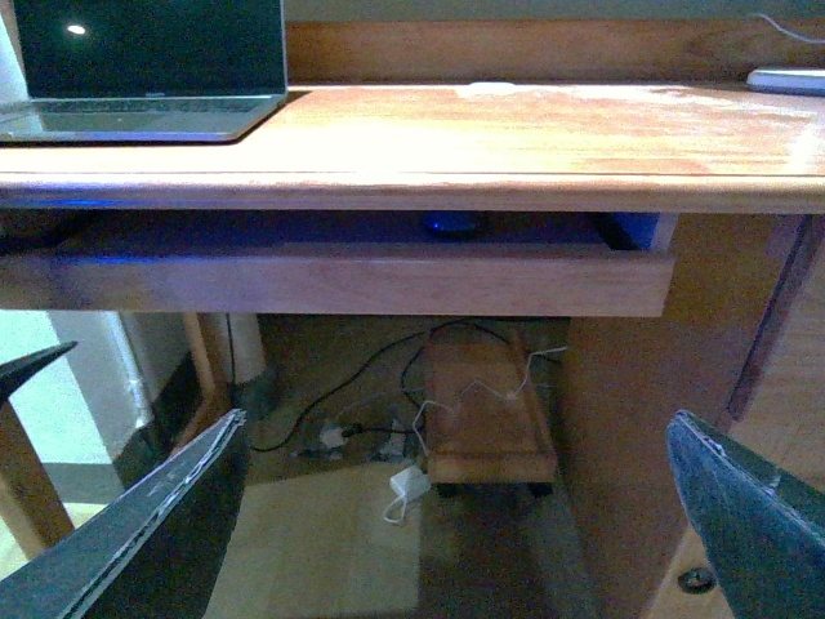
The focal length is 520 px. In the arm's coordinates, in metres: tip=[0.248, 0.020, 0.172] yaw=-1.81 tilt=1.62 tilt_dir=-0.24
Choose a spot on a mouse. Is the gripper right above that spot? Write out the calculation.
Mouse: at (454, 223)
Going straight down, the gripper lands at: (452, 537)
Error right in the picture ≈ 0.020 m
Error up in the picture ≈ 0.302 m
Picture right, in the arm's axes = (cos(yaw), sin(yaw)) = (cos(-1.81), sin(-1.81)) = (-0.237, -0.972)
Picture up, in the arm's axes = (-sin(yaw), cos(yaw)) = (0.972, -0.237)
Move = error right · picture right + error up · picture up = 0.020 · (-0.237, -0.972) + 0.302 · (0.972, -0.237) = (0.289, -0.091) m
Goal = tip + move = (0.248, 0.020) + (0.289, -0.091) = (0.537, -0.071) m
Length of the move = √(0.289² + (-0.091)²) = 0.303 m
Lined up (within 0.02 m)? 0.303 ≥ 0.02, so no
